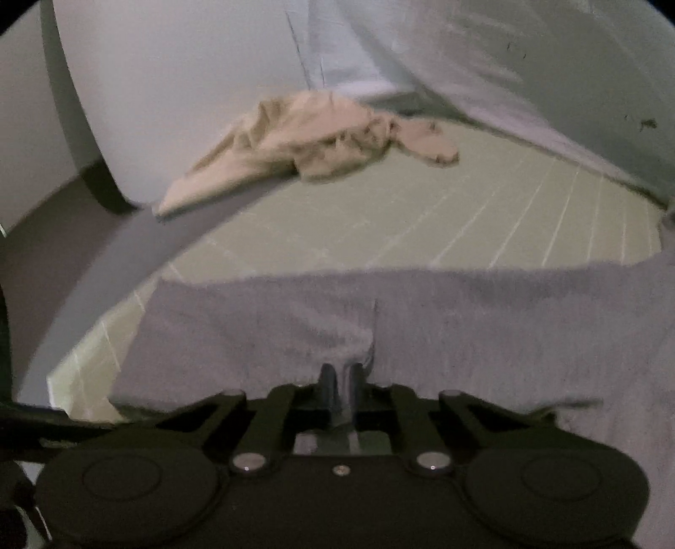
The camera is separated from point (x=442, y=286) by 8.3 inches.
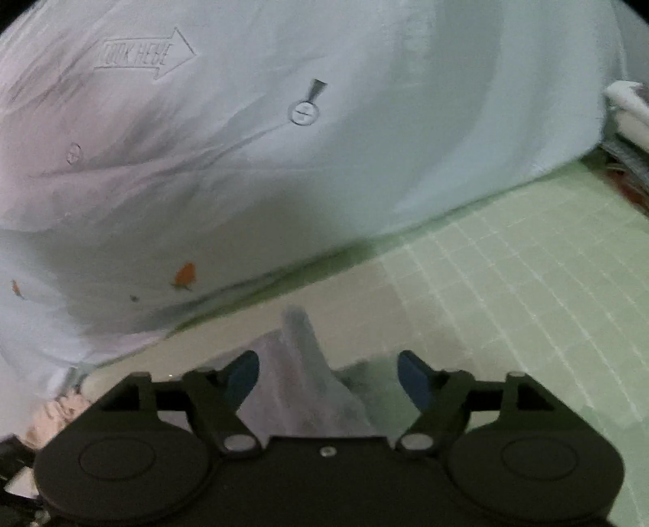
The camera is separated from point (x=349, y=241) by 15.9 inches.
